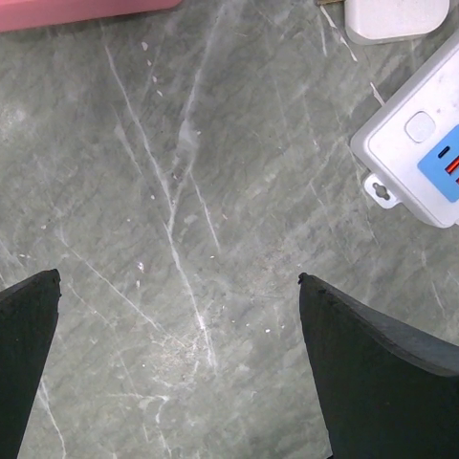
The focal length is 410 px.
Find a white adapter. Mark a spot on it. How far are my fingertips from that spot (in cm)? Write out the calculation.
Where the fingertips would meet: at (177, 280), depth ~ 14.9 cm
White adapter: at (382, 21), depth ~ 23.8 cm
Ahead = object depth - fingertip depth = 23.8 - 14.9 = 8.9 cm
Right of the fingertips ~ 11.6 cm
Down from the fingertips ~ -14.0 cm
Total distance = sqrt(ahead**2 + right**2 + down**2) = sqrt(8.9**2 + 11.6**2 + (-14.0)**2) = 20.2 cm
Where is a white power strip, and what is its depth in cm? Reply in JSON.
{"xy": [436, 145], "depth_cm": 23.8}
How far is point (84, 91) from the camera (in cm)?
26.5
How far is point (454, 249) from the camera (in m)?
0.282
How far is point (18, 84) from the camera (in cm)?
26.5
